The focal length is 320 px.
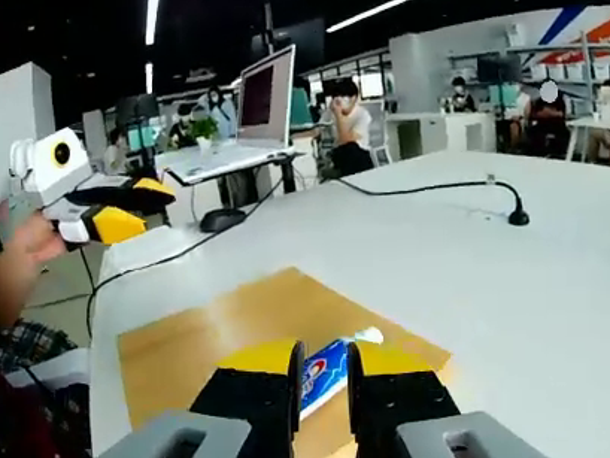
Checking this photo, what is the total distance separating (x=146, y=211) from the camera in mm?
287

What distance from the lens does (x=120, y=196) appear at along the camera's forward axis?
284 mm

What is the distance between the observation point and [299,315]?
0.276 meters

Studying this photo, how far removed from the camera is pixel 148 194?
27.8 centimetres

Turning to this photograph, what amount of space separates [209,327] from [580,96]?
533.5cm

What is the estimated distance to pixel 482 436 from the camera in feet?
0.153

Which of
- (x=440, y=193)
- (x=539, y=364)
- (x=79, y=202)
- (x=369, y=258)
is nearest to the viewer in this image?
(x=539, y=364)

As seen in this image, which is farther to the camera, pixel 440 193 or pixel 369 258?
pixel 440 193

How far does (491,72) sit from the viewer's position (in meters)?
3.230

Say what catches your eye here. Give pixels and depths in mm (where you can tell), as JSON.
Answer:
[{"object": "black cable", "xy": [451, 184]}, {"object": "white table", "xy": [570, 318], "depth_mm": 210}, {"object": "laptop", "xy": [264, 102], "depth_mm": 762}, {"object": "board", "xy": [197, 340], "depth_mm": 256}, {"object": "tube", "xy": [324, 375]}]

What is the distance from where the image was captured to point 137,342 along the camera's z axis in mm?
254

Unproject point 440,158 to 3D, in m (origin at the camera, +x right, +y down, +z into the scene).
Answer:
(0.456, -0.231, 0.973)

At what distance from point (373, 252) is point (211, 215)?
344mm

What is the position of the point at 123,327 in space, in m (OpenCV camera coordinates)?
(-0.221, 0.123, 0.325)

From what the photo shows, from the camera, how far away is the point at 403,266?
378 mm

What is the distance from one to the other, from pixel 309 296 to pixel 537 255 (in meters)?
0.292

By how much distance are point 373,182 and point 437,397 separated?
0.746 m
